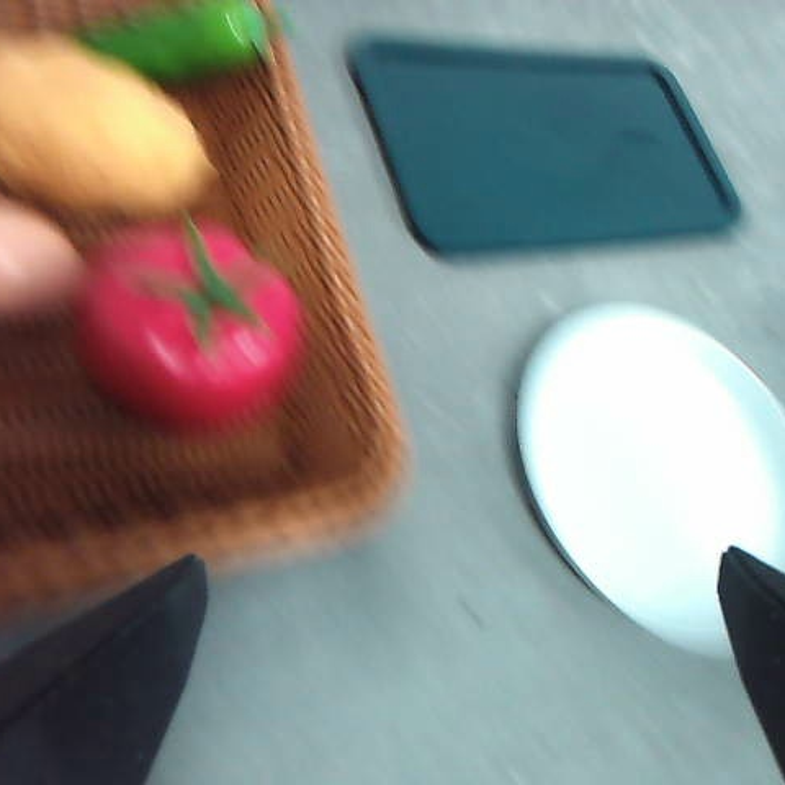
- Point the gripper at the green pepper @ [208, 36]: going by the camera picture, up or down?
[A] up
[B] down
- [A] up
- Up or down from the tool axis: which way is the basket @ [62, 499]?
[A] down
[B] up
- [A] down
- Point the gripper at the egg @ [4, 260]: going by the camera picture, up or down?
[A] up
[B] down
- [A] up
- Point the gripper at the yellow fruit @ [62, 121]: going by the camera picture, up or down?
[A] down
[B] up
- [B] up
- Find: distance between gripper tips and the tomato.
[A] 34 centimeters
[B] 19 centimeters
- [B] 19 centimeters
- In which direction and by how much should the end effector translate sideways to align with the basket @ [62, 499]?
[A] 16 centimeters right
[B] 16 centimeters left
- [B] 16 centimeters left
